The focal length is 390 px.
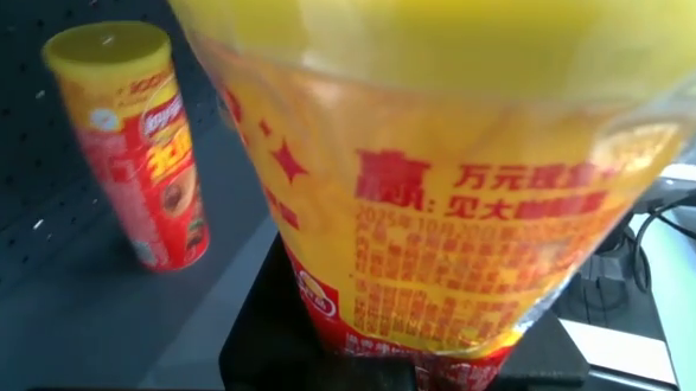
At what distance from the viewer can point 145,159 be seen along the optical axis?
0.825 feet

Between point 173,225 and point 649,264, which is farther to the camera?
point 649,264

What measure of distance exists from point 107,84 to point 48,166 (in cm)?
12.5

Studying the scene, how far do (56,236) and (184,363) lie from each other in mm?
152

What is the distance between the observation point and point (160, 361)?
0.273 metres

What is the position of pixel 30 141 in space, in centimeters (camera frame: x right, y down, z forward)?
(-22.4, -3.8, 27.0)

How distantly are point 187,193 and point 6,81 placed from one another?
13.0 cm

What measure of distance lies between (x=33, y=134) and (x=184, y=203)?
112 millimetres

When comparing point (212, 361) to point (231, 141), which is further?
point (231, 141)

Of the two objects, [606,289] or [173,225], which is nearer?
[173,225]

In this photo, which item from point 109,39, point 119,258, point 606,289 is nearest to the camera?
point 109,39

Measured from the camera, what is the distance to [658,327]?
417 mm

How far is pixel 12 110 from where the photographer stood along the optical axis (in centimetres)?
25.3

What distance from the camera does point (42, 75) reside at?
0.267 m

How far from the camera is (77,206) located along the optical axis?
0.323 meters

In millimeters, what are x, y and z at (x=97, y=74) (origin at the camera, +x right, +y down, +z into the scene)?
(-137, -66, 210)

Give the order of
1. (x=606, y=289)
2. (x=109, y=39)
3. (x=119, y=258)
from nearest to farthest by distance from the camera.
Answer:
(x=109, y=39), (x=119, y=258), (x=606, y=289)

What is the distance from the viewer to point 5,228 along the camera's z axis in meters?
0.271

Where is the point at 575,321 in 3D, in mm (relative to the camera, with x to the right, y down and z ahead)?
(245, 136, 415)

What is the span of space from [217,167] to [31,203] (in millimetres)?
182

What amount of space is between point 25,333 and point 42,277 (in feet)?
0.153

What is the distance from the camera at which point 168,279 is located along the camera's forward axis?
0.322 m

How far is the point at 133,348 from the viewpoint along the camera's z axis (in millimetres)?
275
